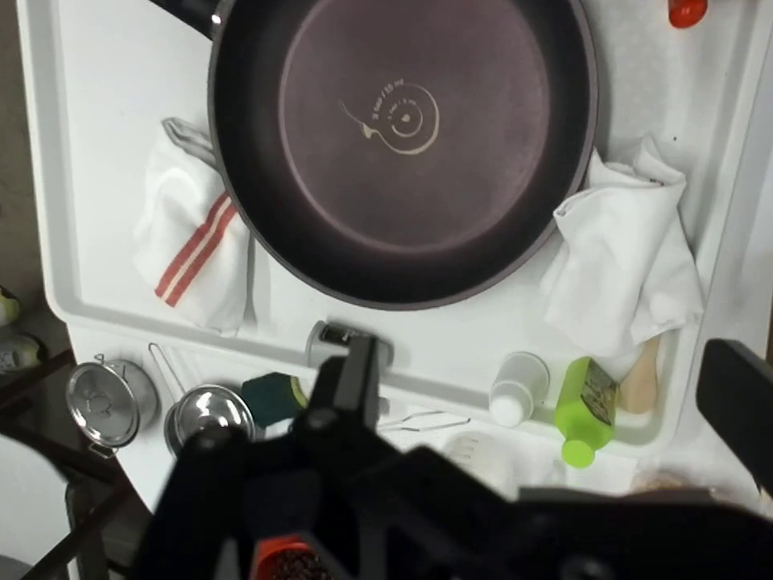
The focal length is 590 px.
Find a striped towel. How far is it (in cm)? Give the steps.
Location: (190, 234)
Edge pixels: (187, 319), (197, 159)
Size in pixels = sqrt((197 - 187)^2 + (319 - 159)^2) = 160 px
Real size ≈ 14.9 cm
Depth = focal length * real size / size in pixels = 590 * 14.9 / 160 = 54.9 cm
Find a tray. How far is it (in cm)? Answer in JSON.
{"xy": [734, 138], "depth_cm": 40.8}
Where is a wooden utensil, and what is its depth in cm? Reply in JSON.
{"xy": [638, 386], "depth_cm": 49.0}
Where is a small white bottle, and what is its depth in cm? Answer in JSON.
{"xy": [517, 390], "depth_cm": 47.5}
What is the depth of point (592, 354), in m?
0.504
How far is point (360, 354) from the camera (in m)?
0.142
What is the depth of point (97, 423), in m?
0.683
